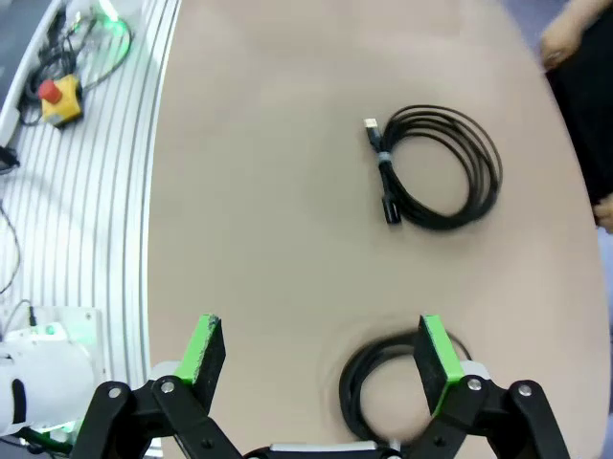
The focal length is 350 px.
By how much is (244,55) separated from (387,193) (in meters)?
0.27

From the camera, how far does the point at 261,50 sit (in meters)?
0.42

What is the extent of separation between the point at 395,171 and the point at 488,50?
305mm

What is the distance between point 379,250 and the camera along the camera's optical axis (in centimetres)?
36.3

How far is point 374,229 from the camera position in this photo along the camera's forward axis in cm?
36.8

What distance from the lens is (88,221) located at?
50.7 cm

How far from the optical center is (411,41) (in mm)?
439

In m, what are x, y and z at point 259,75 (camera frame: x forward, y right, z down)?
(0.412, -0.064, -0.212)

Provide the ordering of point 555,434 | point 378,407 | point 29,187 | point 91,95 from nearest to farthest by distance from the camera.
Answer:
point 555,434, point 378,407, point 29,187, point 91,95

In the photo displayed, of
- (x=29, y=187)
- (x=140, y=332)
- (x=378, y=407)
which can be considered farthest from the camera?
(x=29, y=187)

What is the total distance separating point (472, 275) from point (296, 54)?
359 millimetres

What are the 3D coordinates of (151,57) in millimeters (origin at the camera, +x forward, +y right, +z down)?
(591, -320, -370)

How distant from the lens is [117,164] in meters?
0.53

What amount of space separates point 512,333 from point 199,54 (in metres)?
0.54

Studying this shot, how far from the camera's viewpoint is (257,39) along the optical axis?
42.8 centimetres

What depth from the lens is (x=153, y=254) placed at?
353 millimetres

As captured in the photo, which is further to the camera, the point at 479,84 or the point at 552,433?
the point at 479,84

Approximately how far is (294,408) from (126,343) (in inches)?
11.87

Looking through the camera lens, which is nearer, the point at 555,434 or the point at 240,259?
the point at 555,434

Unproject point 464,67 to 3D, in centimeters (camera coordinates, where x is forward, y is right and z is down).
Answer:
(43.2, 23.1, -25.3)

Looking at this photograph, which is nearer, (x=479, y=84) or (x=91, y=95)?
(x=479, y=84)

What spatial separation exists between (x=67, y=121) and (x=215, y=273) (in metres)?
0.51

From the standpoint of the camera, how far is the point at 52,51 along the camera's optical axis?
56.7 cm
